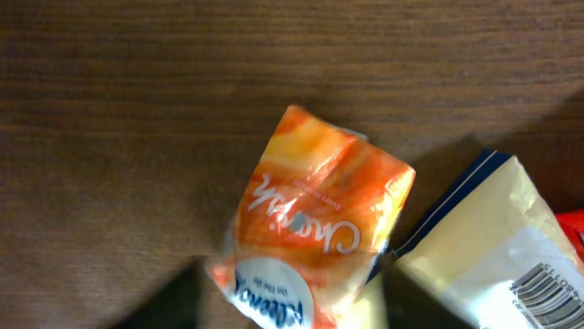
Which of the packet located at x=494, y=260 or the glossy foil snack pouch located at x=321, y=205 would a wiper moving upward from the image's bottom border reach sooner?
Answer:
the packet
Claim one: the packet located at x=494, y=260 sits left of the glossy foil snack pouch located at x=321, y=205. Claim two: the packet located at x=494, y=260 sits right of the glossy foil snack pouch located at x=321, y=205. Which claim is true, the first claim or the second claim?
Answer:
the second claim
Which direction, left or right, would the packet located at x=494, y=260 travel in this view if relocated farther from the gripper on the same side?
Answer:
right
